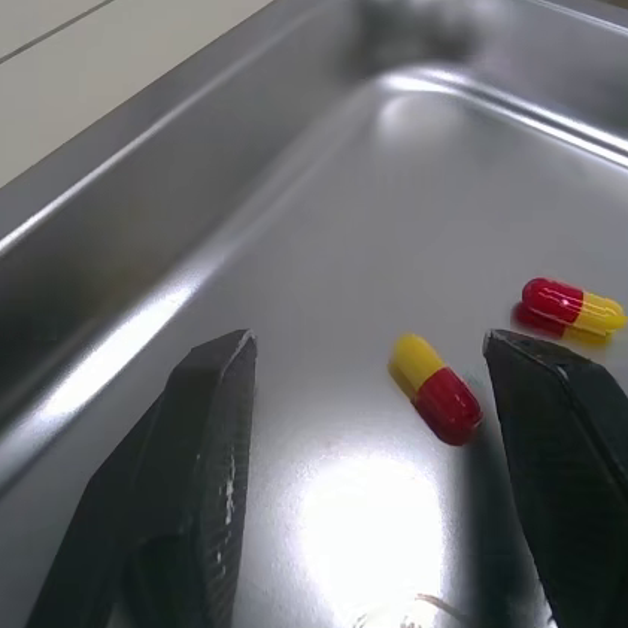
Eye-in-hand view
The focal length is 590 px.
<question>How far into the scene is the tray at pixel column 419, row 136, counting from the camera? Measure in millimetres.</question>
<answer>approx. 147 millimetres</answer>
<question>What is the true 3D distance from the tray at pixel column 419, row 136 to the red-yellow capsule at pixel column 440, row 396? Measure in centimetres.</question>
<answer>approx. 7.2 centimetres</answer>
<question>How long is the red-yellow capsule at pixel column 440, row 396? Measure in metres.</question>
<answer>approx. 0.021 metres</answer>
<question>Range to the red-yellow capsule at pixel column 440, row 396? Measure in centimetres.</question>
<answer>approx. 10.3 centimetres</answer>
